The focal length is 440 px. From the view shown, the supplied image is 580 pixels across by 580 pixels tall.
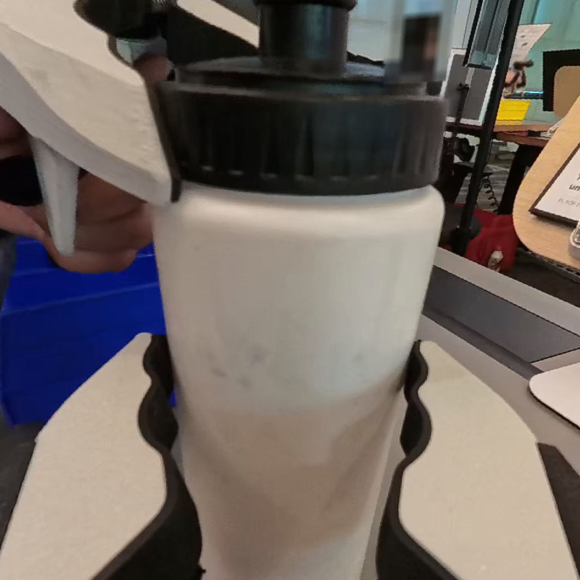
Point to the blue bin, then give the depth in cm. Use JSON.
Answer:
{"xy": [73, 336], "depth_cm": 25.5}

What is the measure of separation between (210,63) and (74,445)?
77 millimetres

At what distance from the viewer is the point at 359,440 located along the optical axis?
0.359 ft

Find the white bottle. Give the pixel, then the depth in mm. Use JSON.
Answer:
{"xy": [295, 364], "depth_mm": 96}

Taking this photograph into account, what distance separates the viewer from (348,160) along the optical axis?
84mm

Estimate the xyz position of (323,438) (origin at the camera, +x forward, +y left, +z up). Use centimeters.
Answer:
(10.4, -0.8, -3.8)

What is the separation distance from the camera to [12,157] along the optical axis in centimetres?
14.2

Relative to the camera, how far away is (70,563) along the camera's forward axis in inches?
2.29

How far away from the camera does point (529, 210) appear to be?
1.058ft

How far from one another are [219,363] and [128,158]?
0.148ft

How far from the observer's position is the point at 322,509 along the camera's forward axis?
0.373ft

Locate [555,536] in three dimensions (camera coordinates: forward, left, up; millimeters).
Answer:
(63, -42, -39)

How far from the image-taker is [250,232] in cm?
8.6

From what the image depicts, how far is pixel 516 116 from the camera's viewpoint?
3.091 metres
